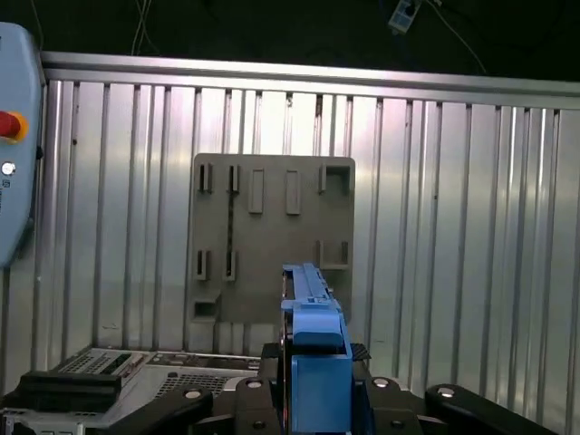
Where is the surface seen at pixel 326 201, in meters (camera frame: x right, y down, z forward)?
(0.050, -0.026, 0.464)

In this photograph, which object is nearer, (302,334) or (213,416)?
(213,416)

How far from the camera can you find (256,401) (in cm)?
9.8

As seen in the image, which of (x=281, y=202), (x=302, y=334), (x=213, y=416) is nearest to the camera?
(x=213, y=416)

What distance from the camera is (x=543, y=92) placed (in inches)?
18.55

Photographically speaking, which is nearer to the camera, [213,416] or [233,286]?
[213,416]

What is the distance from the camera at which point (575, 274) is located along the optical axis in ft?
1.566

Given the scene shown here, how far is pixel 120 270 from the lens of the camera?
0.471m

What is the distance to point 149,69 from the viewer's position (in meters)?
0.466

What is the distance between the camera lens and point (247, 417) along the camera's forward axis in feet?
0.295

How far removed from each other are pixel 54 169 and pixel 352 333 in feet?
1.468

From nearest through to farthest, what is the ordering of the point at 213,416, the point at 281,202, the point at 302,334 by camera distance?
the point at 213,416 < the point at 302,334 < the point at 281,202

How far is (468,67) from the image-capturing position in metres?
1.305

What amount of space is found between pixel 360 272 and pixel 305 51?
1.067 m

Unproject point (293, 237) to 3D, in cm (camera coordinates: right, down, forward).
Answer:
(0.7, 2.1, 46.4)

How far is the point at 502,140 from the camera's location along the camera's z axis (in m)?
0.476

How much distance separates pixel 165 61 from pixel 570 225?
58.1 cm

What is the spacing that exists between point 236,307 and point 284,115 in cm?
25.9

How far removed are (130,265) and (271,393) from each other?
1.395 feet

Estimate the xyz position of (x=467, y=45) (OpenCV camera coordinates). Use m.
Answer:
(0.658, -0.645, 1.305)

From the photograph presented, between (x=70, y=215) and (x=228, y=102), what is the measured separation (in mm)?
256

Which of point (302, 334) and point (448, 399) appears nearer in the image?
point (448, 399)

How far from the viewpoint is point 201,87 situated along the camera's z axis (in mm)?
472
